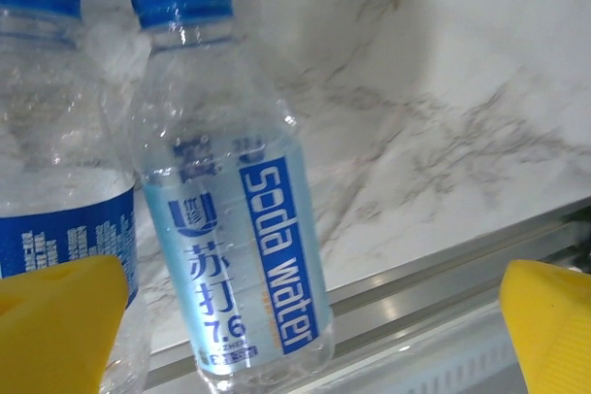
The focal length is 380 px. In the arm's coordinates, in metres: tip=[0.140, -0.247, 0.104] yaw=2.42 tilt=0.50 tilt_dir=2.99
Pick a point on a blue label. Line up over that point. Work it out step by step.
Blue label: pixel (266, 182)
Spot straight below the gripper: (268, 223)
Gap right in the picture ≈ -0.001 m
Gap up in the picture ≈ 0.014 m
Picture right, in the arm's axes = (cos(yaw), sin(yaw)) = (cos(2.42), sin(2.42)) = (-0.751, 0.661)
Picture up, in the arm's axes = (-sin(yaw), cos(yaw)) = (-0.661, -0.751)
Move = gap right × picture right + gap up × picture up = -0.001 × (-0.751, 0.661) + 0.014 × (-0.661, -0.751) = (-0.009, -0.011) m
Goal = tip + move = (0.140, -0.247) + (-0.009, -0.011) = (0.131, -0.258) m
Distance to move = √((-0.009)² + (-0.011)²) = 0.014 m
Lined up to begin with (within 0.02 m)? 0.014 < 0.02, so yes
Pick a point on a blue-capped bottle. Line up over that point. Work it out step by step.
Blue-capped bottle: pixel (216, 146)
Spot straight below the gripper: (268, 223)
Gap right in the picture ≈ -0.015 m
Gap up in the picture ≈ 0.026 m
Picture right, in the arm's axes = (cos(yaw), sin(yaw)) = (cos(2.42), sin(2.42)) = (-0.751, 0.661)
Picture up, in the arm's axes = (-sin(yaw), cos(yaw)) = (-0.661, -0.751)
Move = gap right × picture right + gap up × picture up = -0.015 × (-0.751, 0.661) + 0.026 × (-0.661, -0.751) = (-0.006, -0.029) m
Goal = tip + move = (0.140, -0.247) + (-0.006, -0.029) = (0.134, -0.276) m
Distance to move = √((-0.006)² + (-0.029)²) = 0.030 m
Lined up to begin with (within 0.02 m)? 0.030 ≥ 0.02, so no
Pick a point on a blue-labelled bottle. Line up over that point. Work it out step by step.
Blue-labelled bottle: pixel (44, 59)
Spot straight below the gripper: (268, 223)
Gap right in the picture ≈ -0.068 m
Gap up in the picture ≈ 0.052 m
Picture right, in the arm's axes = (cos(yaw), sin(yaw)) = (cos(2.42), sin(2.42)) = (-0.751, 0.661)
Picture up, in the arm's axes = (-sin(yaw), cos(yaw)) = (-0.661, -0.751)
Move = gap right × picture right + gap up × picture up = -0.068 × (-0.751, 0.661) + 0.052 × (-0.661, -0.751) = (0.017, -0.084) m
Goal = tip + move = (0.140, -0.247) + (0.017, -0.084) = (0.157, -0.331) m
Distance to move = √(0.017² + (-0.084)²) = 0.086 m
Lined up to begin with (within 0.02 m)? 0.086 ≥ 0.02, so no
